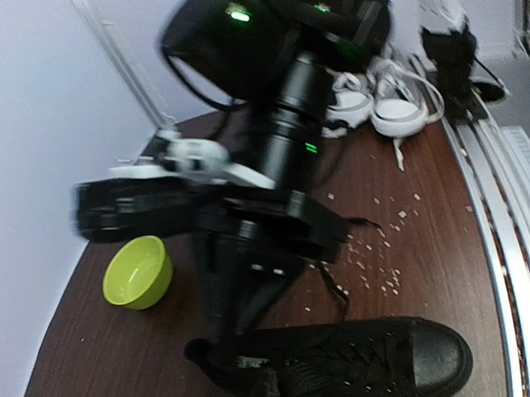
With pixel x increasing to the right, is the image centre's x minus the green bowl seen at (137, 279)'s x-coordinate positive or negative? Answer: positive
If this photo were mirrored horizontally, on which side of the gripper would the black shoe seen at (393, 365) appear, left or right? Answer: left
